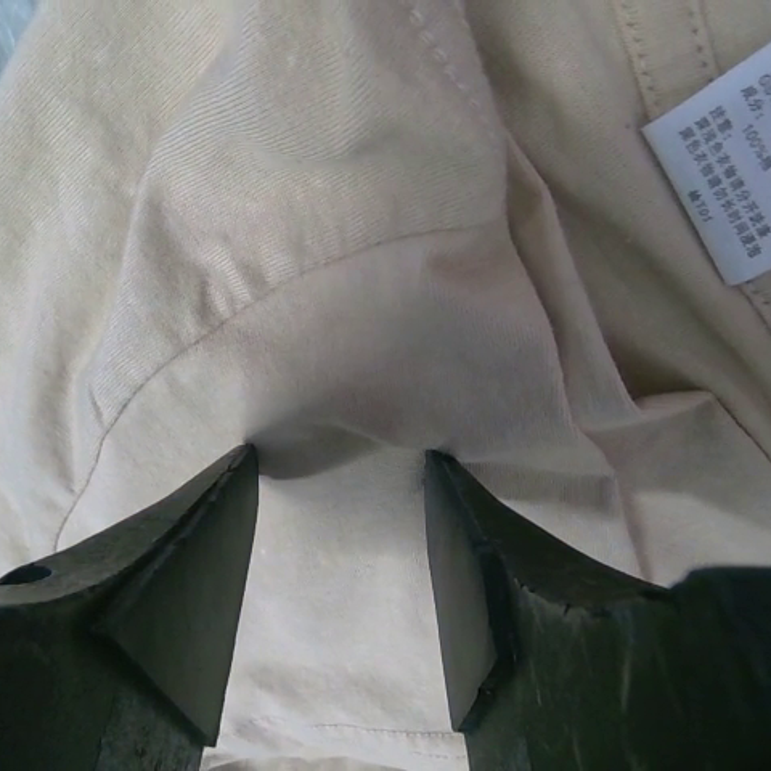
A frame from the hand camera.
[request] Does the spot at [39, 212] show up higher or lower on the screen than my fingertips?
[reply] higher
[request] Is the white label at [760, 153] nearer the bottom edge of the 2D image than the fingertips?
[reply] no
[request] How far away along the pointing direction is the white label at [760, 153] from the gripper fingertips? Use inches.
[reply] 0.7 in
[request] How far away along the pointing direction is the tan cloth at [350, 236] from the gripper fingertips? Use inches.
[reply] 0.8 in
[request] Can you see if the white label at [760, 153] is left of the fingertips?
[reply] no
